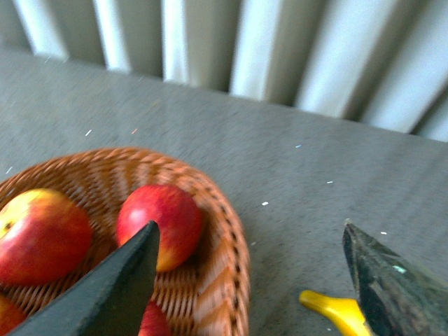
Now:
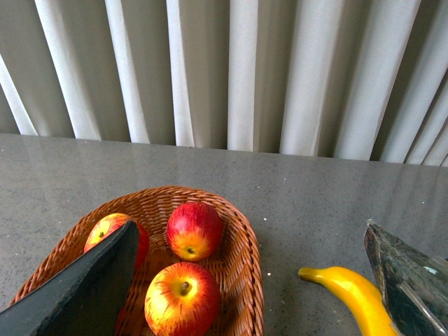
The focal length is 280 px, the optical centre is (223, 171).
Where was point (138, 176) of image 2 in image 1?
[107, 118]
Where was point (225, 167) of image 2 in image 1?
[222, 119]
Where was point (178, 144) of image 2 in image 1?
[167, 78]
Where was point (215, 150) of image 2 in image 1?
[214, 92]
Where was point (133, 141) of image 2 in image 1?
[109, 66]
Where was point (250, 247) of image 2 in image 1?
[237, 276]
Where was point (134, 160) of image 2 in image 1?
[105, 94]
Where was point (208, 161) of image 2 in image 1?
[202, 107]
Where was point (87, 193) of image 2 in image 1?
[33, 135]
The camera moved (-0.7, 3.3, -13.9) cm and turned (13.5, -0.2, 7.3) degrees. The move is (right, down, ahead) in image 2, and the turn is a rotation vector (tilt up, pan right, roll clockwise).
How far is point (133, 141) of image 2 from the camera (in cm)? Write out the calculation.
In image 1: (109, 66)
Lens distortion: small
With the camera's turn undone = (109, 66) rotated by (-13.5, 0.2, -7.3) degrees = (108, 150)
Shift in x = 108 − 133 = -25 px
Pixels from centre = 108 − 223 = -115 px
Depth = (focal length × move right − pixels from centre × move ahead) / shift = (280 × (-0.7) − (-115) × (-13.9)) / (-25) = (-196 − 1598.5) / (-25) = -1794.5 / (-25) = 71.8 cm
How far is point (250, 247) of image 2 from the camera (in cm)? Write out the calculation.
In image 1: (237, 276)
Lens distortion: small
With the camera's turn undone = (237, 276) rotated by (-13.5, 0.2, -7.3) degrees = (259, 357)
Shift in y = 357 − 247 = 110 px
Pixels from centre = 357 − 171 = 186 px
Depth = (focal length × move down − pixels from centre × move ahead) / shift = (280 × 3.3 − 186 × (-13.9)) / 110 = (924 − (-2585.4)) / 110 = 3509.4 / 110 = 31.9 cm
